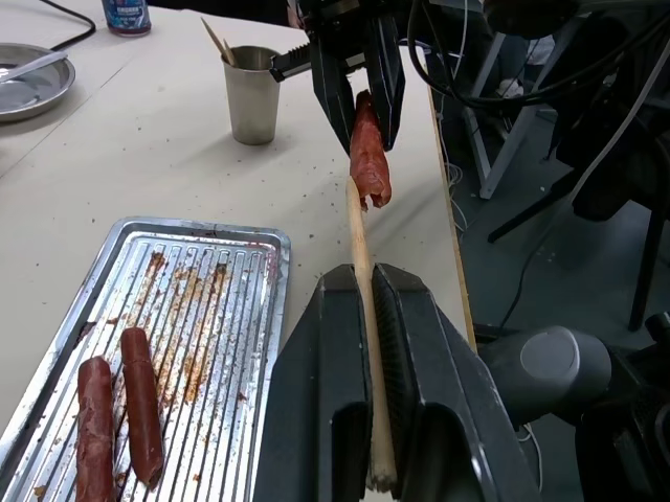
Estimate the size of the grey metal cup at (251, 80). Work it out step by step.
True size: about 9.6 cm
Opposite edges: (250, 46), (253, 144)
Apparent size = sqrt((253 - 250)^2 + (144 - 46)^2) = 98 px
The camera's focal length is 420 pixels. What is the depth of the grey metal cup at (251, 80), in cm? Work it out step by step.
Depth = focal length * true size / apparent size = 420 * 9.6 / 98 = 41.1 cm
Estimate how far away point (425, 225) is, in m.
0.391
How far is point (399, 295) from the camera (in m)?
0.075
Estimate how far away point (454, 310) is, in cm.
32.5
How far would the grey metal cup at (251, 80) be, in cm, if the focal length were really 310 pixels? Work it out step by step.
Depth = focal length * true size / apparent size = 310 * 9.6 / 98 = 30.4 cm
